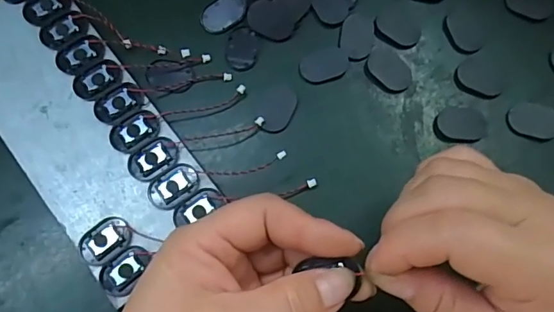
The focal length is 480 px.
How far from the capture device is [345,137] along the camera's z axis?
10.78 inches

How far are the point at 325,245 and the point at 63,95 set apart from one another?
18.2 cm

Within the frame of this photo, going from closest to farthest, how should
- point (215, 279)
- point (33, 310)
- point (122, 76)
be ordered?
point (215, 279), point (33, 310), point (122, 76)

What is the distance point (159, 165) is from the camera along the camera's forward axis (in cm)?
26.6

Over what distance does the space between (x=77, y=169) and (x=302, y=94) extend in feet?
0.441

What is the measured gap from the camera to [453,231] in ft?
0.554

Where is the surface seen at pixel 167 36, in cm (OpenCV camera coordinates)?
(-6.6, -7.2, 28.9)

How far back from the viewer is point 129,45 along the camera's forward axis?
28.4 centimetres

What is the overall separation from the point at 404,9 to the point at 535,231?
0.170m

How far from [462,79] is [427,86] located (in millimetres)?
23

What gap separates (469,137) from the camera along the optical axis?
0.274 meters

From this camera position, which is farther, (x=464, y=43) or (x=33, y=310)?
(x=464, y=43)

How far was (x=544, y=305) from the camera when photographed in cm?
16.6

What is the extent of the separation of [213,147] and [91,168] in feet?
0.225

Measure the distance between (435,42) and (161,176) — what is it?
181mm

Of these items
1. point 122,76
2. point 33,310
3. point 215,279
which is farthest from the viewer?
point 122,76

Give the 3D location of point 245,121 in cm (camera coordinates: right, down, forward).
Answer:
(-1.8, -2.0, 27.6)

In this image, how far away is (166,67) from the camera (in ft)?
0.939

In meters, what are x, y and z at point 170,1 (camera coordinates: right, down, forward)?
(-0.066, -0.095, 0.293)

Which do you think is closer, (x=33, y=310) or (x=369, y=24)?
(x=33, y=310)

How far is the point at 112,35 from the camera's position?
28.7 centimetres

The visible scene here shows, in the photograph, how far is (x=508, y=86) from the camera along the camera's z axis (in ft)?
0.926

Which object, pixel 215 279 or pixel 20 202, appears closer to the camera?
pixel 215 279
